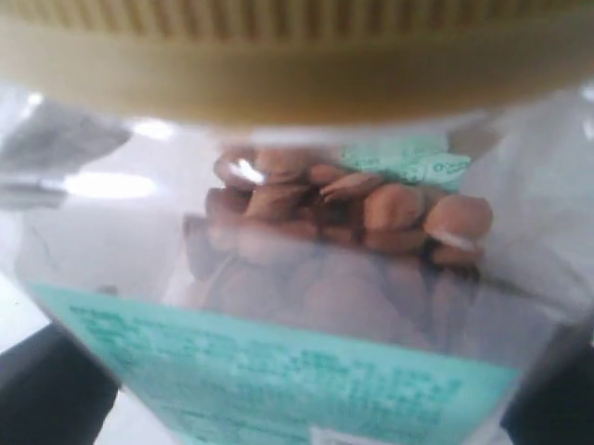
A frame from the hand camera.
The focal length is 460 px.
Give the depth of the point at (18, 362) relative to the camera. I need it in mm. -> Its depth is about 82 millimeters.
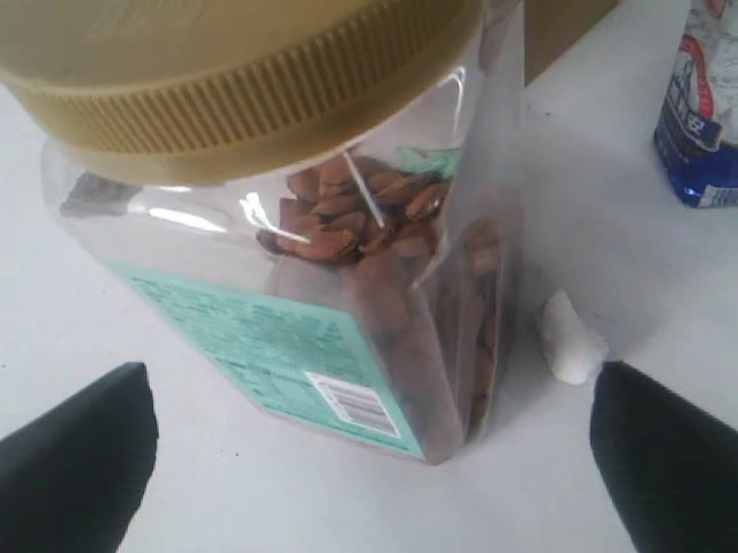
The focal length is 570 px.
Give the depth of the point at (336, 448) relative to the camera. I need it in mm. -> Its depth is about 204 millimeters.
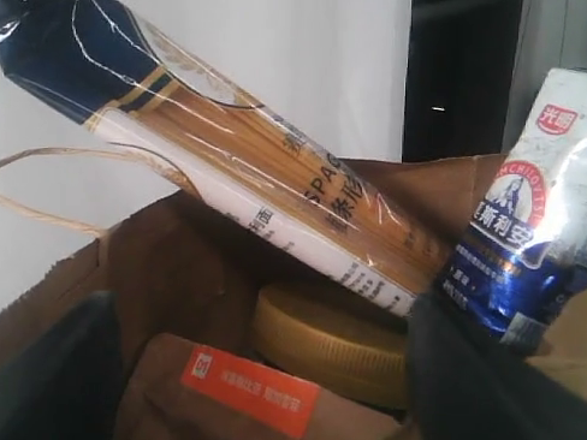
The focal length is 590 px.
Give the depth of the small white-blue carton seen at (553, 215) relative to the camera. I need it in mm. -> Its depth is about 211 millimeters.
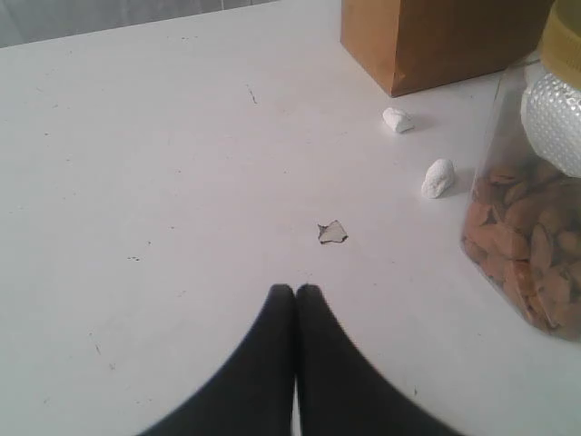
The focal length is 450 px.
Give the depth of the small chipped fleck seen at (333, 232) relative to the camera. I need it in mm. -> Its depth is about 319 millimeters.
